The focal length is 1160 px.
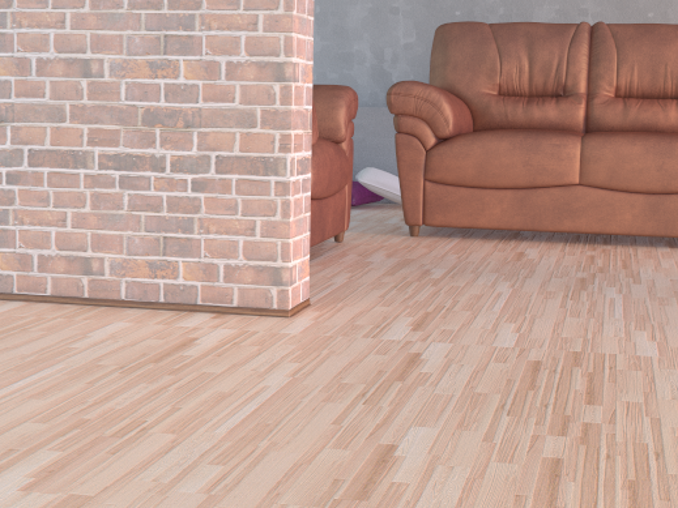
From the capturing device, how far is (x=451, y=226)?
4.82 metres

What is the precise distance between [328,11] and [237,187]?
12.4 ft

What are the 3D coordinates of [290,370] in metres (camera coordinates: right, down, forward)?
(-0.10, 0.24, 2.42)

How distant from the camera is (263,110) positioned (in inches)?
117

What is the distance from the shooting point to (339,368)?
2441 millimetres

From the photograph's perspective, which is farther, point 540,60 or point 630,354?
point 540,60

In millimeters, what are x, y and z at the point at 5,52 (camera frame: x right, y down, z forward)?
(-884, -535, 3106)

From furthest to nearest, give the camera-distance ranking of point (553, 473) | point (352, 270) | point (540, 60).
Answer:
point (540, 60)
point (352, 270)
point (553, 473)

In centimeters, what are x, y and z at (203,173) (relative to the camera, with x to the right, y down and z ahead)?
(-35, -21, 302)

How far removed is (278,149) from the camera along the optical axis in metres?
2.96

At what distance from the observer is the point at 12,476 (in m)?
1.73

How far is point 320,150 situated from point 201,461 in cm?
239

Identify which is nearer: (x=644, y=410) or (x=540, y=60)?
(x=644, y=410)

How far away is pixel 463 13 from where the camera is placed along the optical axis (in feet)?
21.0

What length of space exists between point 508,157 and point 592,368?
7.60 feet

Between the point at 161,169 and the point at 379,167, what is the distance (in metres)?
3.49

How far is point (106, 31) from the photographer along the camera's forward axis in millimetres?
3033

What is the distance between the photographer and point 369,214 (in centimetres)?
580

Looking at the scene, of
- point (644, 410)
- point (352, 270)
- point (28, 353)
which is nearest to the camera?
point (644, 410)

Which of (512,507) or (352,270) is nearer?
(512,507)

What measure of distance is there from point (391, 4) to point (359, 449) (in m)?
4.94

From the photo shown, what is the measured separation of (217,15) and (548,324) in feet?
3.81

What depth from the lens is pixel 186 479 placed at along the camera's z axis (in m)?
1.72
